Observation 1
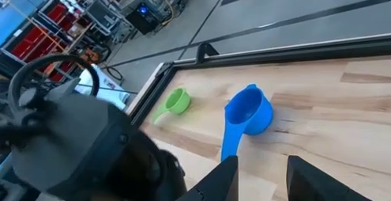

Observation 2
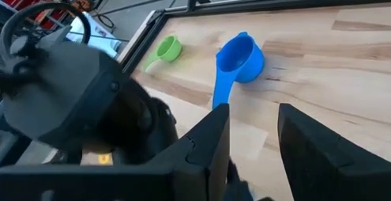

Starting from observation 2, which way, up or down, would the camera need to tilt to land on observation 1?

up

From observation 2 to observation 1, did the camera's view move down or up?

up

